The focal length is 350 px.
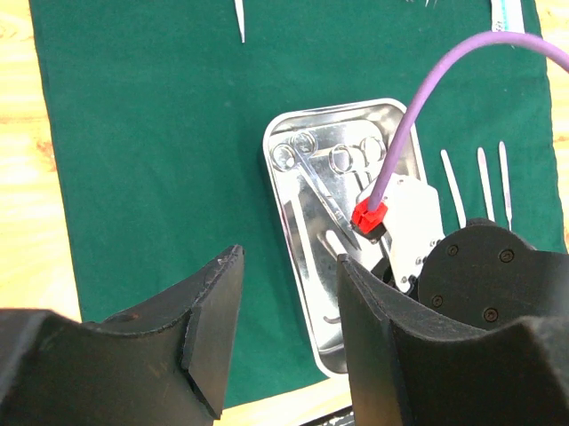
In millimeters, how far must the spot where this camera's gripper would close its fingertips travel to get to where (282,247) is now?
186

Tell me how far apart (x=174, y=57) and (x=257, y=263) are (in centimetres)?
19.9

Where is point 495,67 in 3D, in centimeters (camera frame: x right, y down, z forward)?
(26.8, -19.5, 44.7)

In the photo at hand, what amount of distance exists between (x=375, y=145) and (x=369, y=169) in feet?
0.091

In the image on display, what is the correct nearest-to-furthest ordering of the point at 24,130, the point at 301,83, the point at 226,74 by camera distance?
1. the point at 24,130
2. the point at 226,74
3. the point at 301,83

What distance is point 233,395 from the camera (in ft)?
1.025

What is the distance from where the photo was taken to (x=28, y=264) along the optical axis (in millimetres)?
261

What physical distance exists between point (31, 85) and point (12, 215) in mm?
101

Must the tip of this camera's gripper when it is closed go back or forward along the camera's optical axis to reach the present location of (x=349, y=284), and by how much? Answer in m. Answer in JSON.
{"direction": "back", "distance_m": 0.036}

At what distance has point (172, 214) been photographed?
11.76 inches

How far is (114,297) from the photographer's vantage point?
28.0 cm

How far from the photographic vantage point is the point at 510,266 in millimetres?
150

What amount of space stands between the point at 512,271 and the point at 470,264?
0.019 m

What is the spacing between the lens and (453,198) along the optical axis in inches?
16.29

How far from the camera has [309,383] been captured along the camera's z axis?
34.1cm

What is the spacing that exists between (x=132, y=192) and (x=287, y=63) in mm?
192

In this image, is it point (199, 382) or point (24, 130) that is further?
point (24, 130)

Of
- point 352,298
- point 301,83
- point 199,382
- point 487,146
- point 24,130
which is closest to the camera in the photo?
point 199,382

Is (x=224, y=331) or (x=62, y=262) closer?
(x=224, y=331)

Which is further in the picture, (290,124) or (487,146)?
(487,146)

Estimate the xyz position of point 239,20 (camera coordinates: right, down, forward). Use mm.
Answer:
(-47, -184, 325)

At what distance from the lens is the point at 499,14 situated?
449 mm

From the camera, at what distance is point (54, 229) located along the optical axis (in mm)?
268

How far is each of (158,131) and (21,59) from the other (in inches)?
4.34

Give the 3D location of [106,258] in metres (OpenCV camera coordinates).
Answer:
(-0.149, 0.034, 0.279)

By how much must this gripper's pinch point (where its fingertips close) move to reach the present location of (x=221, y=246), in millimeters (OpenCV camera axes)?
(-61, 9, 164)

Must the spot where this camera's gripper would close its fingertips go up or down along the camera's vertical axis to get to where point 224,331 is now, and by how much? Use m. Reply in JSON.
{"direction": "down", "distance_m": 0.019}
